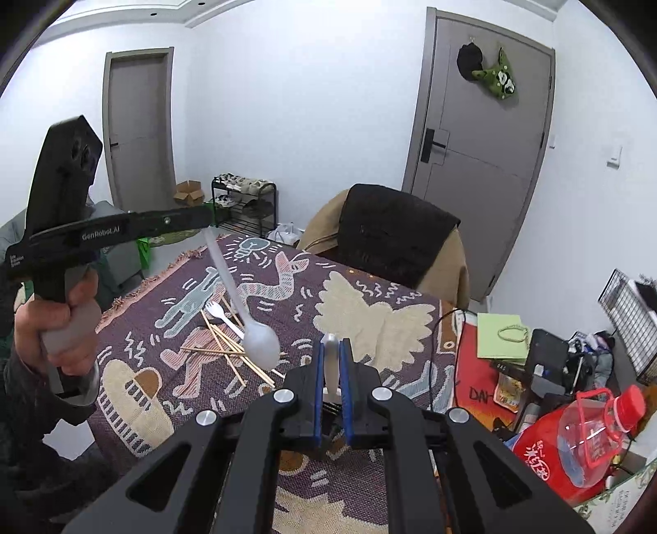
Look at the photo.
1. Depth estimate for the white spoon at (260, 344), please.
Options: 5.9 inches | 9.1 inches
9.1 inches
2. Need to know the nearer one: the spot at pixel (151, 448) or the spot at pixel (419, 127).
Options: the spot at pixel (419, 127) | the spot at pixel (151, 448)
the spot at pixel (151, 448)
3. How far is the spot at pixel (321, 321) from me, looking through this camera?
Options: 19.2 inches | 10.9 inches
19.2 inches
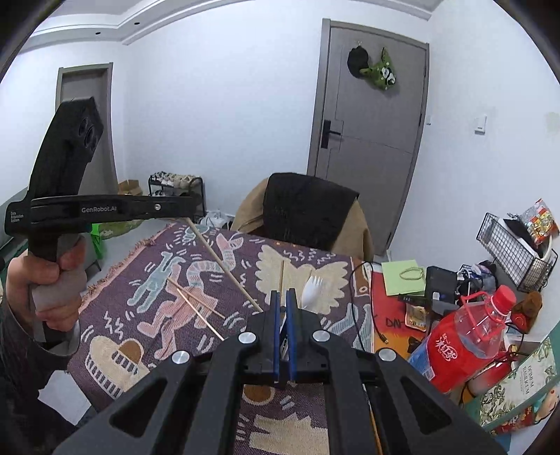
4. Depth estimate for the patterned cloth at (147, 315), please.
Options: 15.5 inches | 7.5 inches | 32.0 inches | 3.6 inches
15.5 inches
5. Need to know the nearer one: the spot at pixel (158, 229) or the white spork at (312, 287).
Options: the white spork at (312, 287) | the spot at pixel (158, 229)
the white spork at (312, 287)
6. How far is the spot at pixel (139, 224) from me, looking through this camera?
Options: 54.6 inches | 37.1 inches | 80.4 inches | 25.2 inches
80.4 inches
